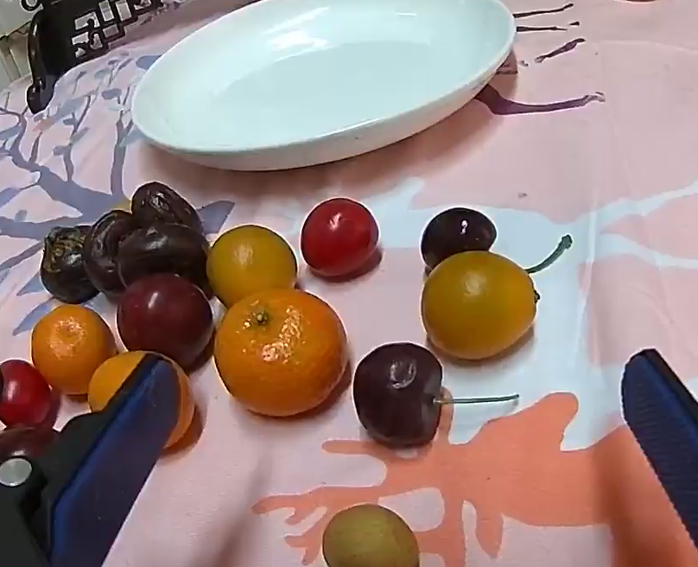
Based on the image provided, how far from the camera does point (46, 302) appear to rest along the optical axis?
251mm

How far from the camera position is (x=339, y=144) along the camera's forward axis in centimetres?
23.8

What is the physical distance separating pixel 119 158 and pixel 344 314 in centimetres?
22.5

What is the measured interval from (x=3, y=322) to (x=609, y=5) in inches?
18.89

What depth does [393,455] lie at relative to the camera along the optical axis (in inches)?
6.43

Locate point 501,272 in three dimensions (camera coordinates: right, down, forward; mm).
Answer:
(48, -3, 165)

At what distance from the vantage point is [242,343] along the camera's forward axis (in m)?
0.170

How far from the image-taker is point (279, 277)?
20.2 centimetres

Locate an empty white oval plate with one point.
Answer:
(206, 139)

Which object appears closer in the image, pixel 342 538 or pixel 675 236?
pixel 342 538

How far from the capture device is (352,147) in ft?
0.794

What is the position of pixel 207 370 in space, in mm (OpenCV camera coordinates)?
(-56, 35, 205)

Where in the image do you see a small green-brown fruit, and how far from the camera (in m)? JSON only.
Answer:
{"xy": [371, 547], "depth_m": 0.128}

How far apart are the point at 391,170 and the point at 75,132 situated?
0.963ft

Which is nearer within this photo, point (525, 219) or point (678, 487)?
point (678, 487)

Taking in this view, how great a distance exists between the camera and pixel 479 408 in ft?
0.548

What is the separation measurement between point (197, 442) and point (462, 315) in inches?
4.08

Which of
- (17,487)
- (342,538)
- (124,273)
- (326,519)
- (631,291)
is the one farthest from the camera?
(124,273)

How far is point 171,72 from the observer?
357 millimetres
